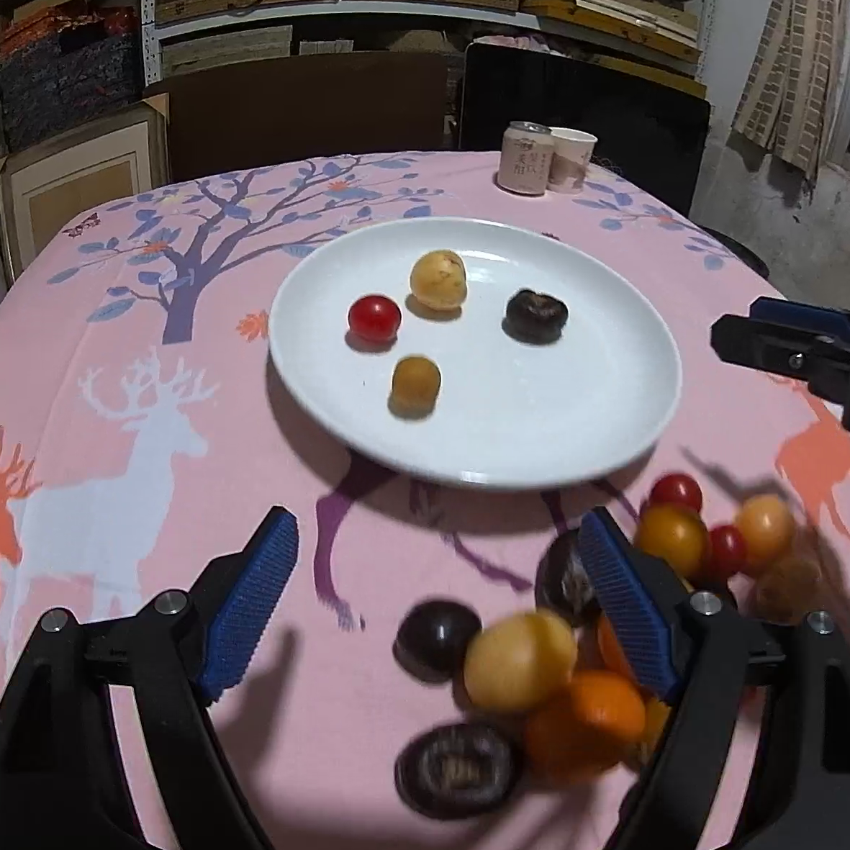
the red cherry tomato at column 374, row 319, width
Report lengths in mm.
around 31 mm
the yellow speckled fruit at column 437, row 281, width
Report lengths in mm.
around 37 mm
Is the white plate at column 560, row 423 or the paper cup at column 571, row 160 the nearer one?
the white plate
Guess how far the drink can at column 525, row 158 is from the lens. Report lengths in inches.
around 18.8 in
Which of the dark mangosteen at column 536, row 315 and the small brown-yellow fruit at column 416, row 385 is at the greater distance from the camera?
the dark mangosteen
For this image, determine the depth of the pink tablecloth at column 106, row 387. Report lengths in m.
around 0.231 m
